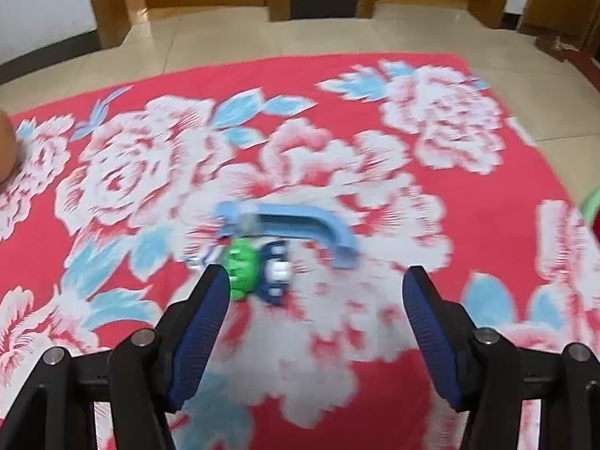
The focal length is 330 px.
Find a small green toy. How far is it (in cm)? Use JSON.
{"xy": [241, 257], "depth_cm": 14.5}
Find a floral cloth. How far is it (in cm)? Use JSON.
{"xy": [316, 422], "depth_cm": 11.6}
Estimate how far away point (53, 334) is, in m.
0.12
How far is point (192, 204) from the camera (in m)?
0.18
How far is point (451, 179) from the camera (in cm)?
20.7
